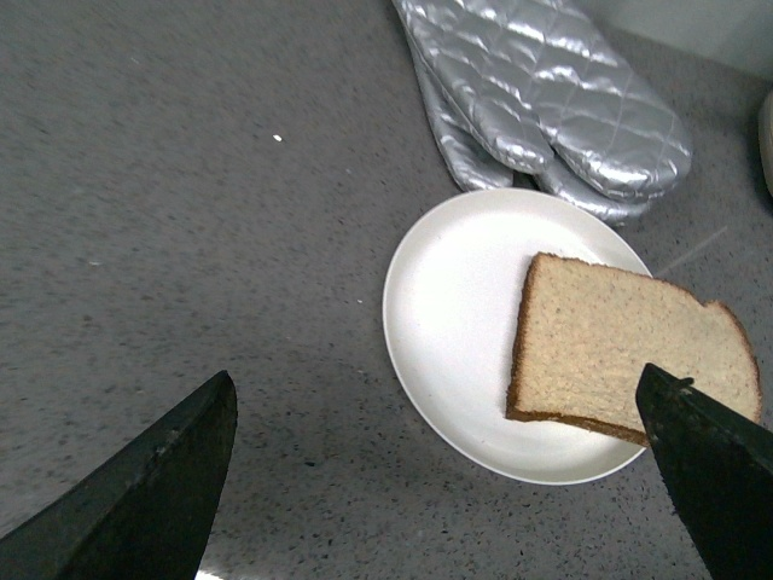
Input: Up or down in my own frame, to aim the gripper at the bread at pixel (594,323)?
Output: Shift down.
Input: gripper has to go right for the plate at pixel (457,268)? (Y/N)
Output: Y
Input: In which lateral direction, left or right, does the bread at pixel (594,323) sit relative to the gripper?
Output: Easy: right.
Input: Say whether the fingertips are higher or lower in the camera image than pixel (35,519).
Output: In the camera image, the fingertips appear higher than pixel (35,519).
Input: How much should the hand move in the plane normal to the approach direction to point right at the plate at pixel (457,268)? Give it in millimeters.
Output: It's 36 millimeters to the right and 73 millimeters down.
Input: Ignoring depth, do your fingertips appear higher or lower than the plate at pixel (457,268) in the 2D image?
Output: In the 2D image, the fingertips appear lower than the plate at pixel (457,268).
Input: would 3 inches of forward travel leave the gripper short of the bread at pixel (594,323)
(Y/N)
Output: Y
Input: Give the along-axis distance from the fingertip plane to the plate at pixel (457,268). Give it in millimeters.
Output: I'd say 200 millimeters.
